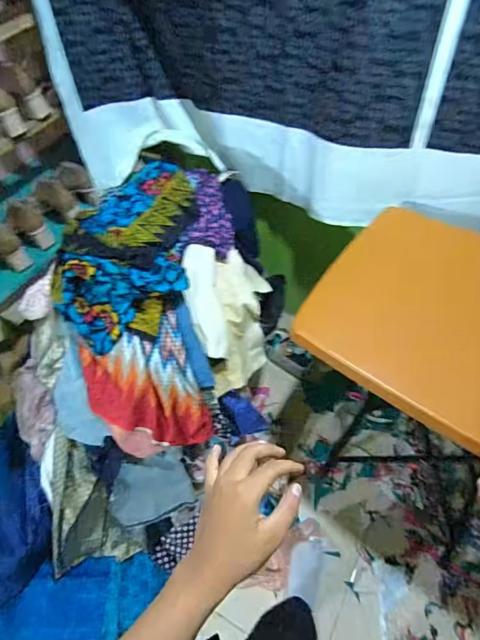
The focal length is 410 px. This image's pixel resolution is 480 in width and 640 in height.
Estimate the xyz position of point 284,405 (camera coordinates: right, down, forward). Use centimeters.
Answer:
(17.2, 33.2, 157.6)

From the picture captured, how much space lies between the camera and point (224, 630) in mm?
1123

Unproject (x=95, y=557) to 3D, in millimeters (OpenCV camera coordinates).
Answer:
(-397, 651, 1113)

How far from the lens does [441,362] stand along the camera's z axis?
116.2cm

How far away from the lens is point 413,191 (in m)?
1.078

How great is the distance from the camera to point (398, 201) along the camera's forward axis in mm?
1108

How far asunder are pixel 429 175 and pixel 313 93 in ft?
1.191

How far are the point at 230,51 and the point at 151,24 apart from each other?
0.243 meters

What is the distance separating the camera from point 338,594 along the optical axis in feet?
3.821

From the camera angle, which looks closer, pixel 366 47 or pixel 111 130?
pixel 366 47

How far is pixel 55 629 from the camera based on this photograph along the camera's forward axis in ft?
3.660

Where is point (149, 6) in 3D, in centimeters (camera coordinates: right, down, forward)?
(-23.0, -79.3, 102.6)

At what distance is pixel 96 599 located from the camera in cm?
112.0

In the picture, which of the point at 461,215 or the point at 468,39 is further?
the point at 461,215

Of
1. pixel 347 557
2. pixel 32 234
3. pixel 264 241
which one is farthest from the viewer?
pixel 264 241

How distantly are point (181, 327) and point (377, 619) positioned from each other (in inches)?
37.70

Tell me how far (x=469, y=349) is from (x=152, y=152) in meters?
1.145

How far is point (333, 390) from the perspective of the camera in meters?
1.523

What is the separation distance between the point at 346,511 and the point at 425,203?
96.3 centimetres

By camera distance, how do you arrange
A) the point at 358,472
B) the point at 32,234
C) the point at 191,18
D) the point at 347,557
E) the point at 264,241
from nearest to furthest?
the point at 191,18
the point at 32,234
the point at 347,557
the point at 358,472
the point at 264,241

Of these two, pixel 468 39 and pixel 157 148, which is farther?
pixel 157 148

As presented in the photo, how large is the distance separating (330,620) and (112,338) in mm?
962

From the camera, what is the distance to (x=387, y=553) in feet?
3.921
